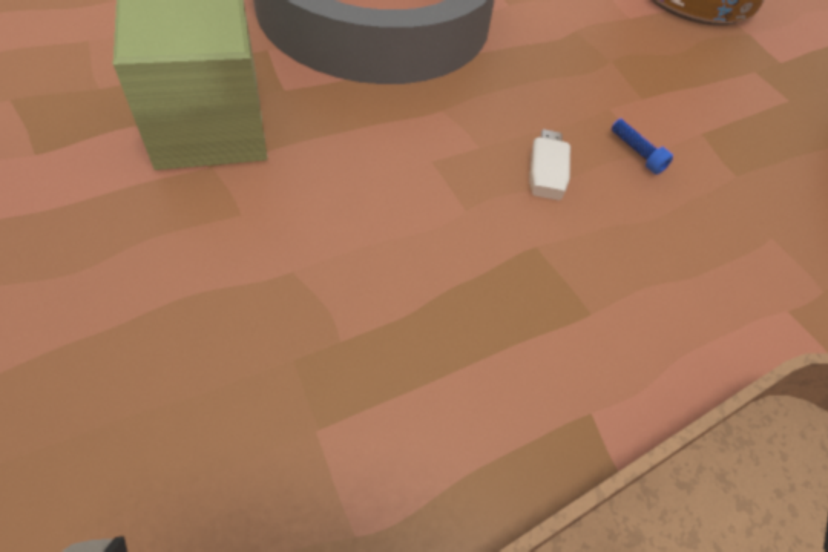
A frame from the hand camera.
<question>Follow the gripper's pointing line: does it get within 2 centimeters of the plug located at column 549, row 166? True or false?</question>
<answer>false</answer>
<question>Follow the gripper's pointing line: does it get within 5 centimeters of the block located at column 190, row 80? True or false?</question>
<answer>false</answer>
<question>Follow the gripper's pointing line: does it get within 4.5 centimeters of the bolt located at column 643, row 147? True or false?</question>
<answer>false</answer>
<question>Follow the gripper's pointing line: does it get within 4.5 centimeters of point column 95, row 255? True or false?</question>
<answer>false</answer>
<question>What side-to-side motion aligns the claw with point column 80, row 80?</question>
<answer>left by 13.2 centimeters</answer>
